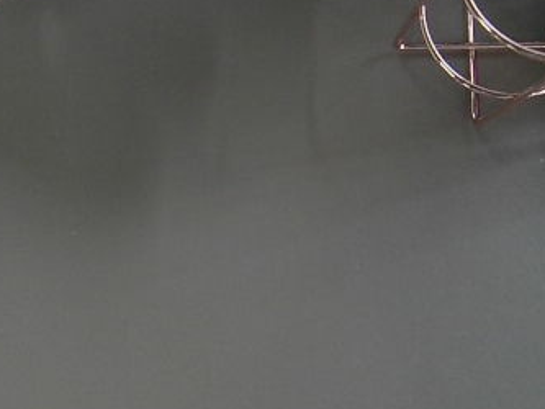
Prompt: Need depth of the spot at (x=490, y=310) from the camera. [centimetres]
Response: approx. 42.4 centimetres

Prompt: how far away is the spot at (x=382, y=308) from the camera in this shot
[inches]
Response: approx. 16.5 inches

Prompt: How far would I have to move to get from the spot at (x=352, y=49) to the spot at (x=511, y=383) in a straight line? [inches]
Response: approx. 8.0 inches

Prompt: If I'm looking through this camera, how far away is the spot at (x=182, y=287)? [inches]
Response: approx. 16.3 inches

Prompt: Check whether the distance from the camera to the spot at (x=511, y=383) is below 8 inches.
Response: no

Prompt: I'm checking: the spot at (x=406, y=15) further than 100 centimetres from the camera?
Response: no

